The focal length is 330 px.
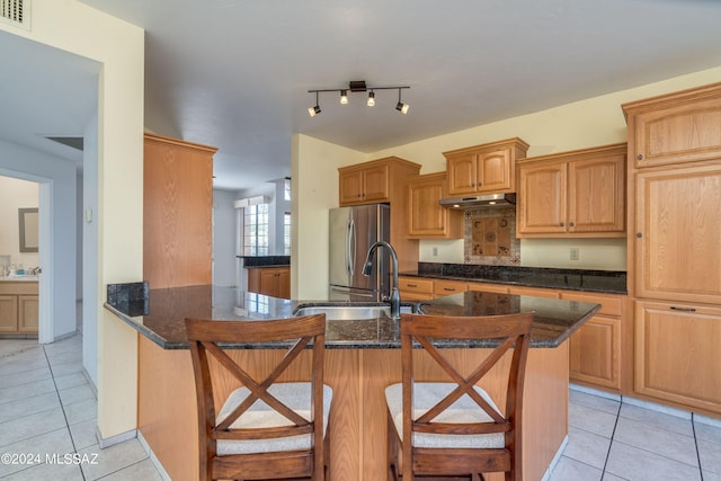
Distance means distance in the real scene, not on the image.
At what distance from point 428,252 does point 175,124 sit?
11.3 ft

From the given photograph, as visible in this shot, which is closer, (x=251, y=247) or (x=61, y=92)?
(x=61, y=92)

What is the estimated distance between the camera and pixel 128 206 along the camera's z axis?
78.6 inches

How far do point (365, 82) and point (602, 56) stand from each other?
1763 mm

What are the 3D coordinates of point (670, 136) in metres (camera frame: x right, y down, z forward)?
(2.20, -0.74, 2.33)

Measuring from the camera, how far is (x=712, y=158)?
2.20 metres

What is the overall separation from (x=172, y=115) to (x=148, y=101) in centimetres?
38

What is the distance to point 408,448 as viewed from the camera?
1.02 meters

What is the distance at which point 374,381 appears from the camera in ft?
4.47

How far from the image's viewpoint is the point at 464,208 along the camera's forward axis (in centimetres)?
393

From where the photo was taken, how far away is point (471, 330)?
99cm

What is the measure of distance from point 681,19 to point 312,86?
251 cm

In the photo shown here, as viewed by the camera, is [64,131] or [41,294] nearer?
[64,131]

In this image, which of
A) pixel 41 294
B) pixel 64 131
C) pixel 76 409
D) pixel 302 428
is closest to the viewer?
pixel 302 428

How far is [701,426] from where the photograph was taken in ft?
7.32

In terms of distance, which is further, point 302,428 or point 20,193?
point 20,193

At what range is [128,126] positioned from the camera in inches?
79.0

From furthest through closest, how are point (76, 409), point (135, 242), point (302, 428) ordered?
point (76, 409) → point (135, 242) → point (302, 428)

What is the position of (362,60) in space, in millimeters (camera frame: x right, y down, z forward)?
(13, -1340, 2441)

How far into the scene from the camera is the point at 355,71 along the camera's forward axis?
259 cm

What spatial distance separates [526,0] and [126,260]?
2789mm

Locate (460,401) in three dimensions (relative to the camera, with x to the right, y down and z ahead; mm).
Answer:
(378, 611, 1246)

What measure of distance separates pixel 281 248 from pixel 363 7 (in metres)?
5.92
